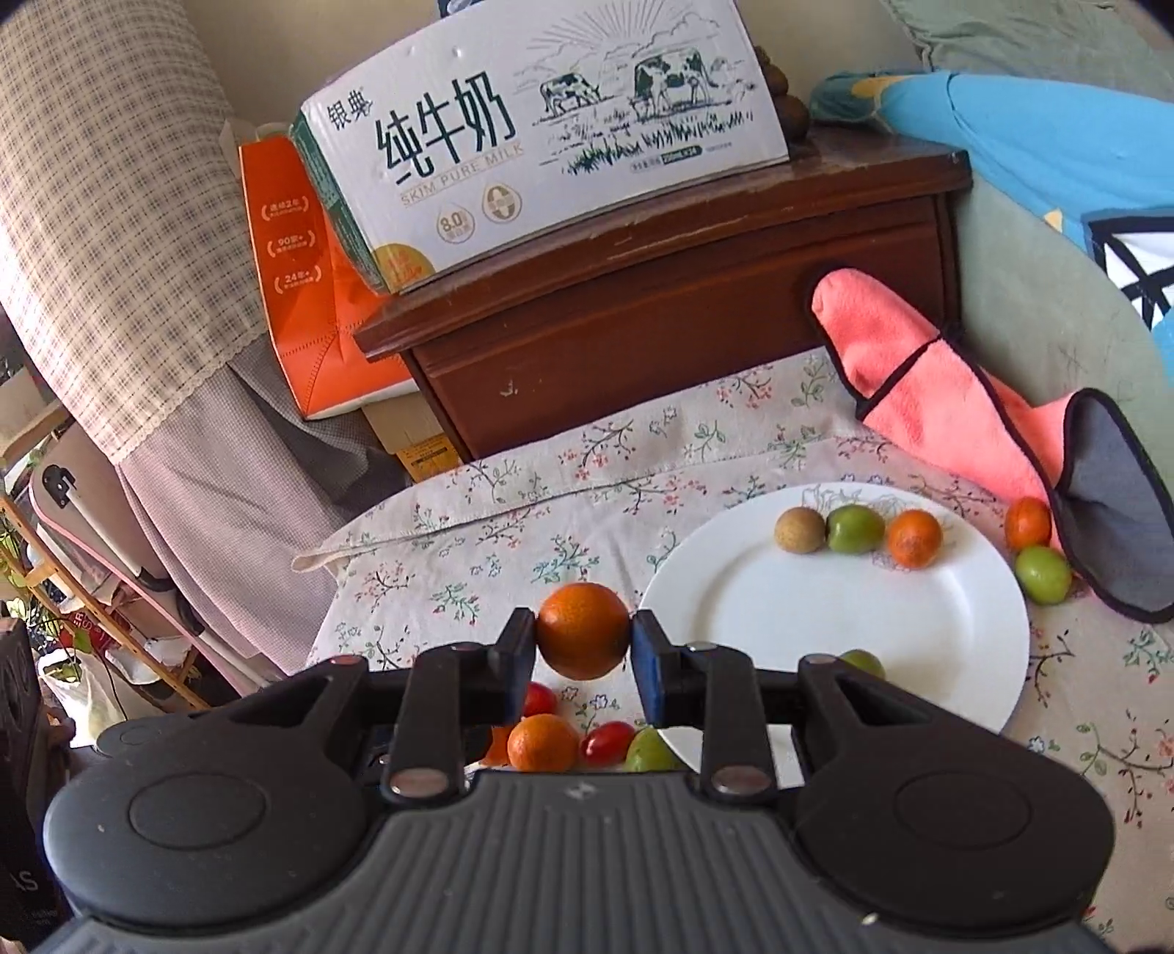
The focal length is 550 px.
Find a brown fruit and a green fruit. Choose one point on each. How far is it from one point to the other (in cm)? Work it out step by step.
Brown fruit: at (800, 530), depth ≈ 28.1 cm
Green fruit: at (1044, 574), depth ≈ 20.1 cm
Gap across the image ≈ 11.7 cm
Depth gap = 28.1 − 20.1 = 8.0 cm
Total distance = √(gap across the image² + depth gap²) = √(11.7² + 8.0²) = 14.2 cm
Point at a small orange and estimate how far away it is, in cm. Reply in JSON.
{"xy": [914, 538], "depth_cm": 24.3}
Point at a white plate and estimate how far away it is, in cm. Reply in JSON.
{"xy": [756, 610], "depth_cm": 27.5}
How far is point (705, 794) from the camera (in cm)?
5.6
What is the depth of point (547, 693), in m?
0.275
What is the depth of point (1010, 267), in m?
0.269
